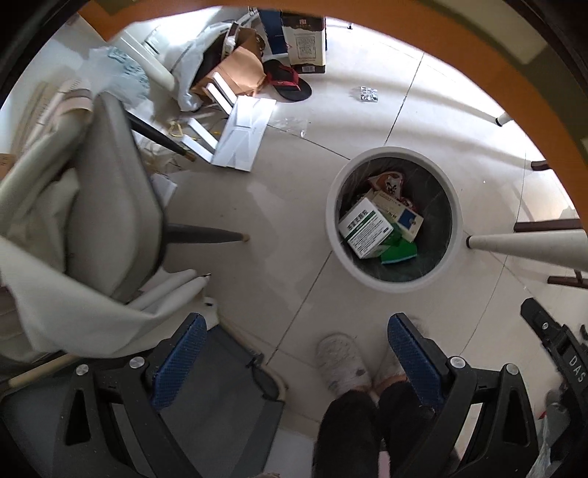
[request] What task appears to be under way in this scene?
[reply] Litter appears to be being picked up from the floor and placed in a bin.
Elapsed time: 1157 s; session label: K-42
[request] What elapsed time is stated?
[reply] 1157 s
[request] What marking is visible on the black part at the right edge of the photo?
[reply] White lettering reading "DAS"
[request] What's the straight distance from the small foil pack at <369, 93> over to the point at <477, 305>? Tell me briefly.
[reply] About 79.5cm, straight-line.
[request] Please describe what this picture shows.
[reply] The picture shows a tiled floor viewed from above, with a round waste bin holding boxes and wrappers, assorted clutter at the upper left, a person's feet in light-coloured footwear, and black gripper parts along the lower edge.
